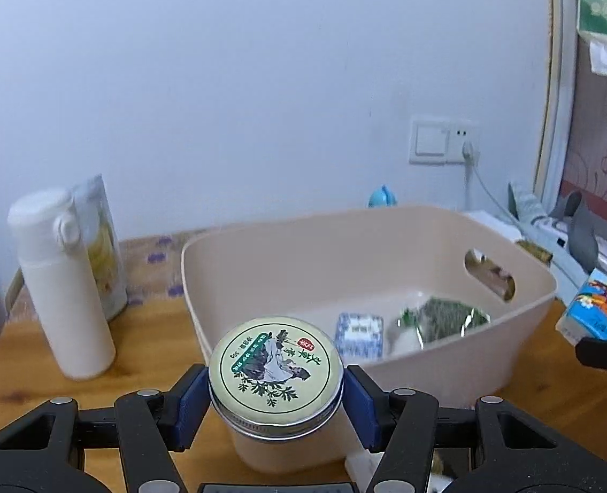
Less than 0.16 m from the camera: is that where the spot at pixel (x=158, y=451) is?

yes

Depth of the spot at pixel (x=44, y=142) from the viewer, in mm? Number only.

502

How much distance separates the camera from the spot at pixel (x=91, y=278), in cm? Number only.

32.6

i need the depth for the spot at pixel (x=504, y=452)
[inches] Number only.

2.6

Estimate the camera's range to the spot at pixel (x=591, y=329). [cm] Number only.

20.2

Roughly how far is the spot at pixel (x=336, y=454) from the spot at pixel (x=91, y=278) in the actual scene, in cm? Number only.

25.9

